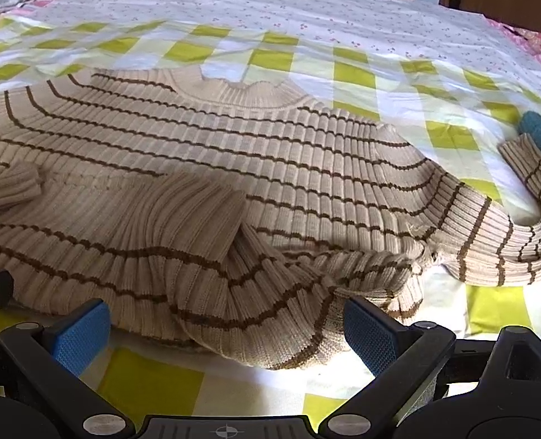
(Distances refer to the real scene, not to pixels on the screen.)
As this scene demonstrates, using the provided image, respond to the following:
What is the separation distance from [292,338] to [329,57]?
18.96 inches

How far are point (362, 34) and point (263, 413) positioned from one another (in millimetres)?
693

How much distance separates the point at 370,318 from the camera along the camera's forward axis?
119 millimetres

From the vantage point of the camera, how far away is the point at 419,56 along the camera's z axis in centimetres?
66.1

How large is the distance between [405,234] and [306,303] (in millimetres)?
134

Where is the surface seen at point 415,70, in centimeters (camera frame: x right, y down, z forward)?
(23.1, -22.9, 59.7)

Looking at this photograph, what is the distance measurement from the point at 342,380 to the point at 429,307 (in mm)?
89

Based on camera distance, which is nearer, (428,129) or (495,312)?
(495,312)

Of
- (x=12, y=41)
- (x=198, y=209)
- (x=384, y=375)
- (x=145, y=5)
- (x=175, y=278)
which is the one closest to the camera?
(x=384, y=375)

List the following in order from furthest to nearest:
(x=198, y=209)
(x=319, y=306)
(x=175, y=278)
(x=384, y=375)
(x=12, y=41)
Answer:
1. (x=12, y=41)
2. (x=198, y=209)
3. (x=175, y=278)
4. (x=319, y=306)
5. (x=384, y=375)

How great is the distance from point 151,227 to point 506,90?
611 millimetres

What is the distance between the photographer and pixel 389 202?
326mm

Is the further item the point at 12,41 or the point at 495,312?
the point at 12,41

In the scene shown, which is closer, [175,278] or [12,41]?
[175,278]

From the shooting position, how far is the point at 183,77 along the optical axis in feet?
1.443

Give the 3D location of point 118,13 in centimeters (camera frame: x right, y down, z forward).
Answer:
(-30.1, -42.1, 73.5)

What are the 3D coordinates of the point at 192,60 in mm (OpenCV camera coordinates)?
(-101, -211, 518)

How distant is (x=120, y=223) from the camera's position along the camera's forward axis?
0.257 m

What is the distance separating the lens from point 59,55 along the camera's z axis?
1.665 feet

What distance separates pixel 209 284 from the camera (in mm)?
206

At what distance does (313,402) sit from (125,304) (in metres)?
0.115

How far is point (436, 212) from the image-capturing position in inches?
12.40

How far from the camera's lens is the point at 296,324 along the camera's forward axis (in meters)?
0.188
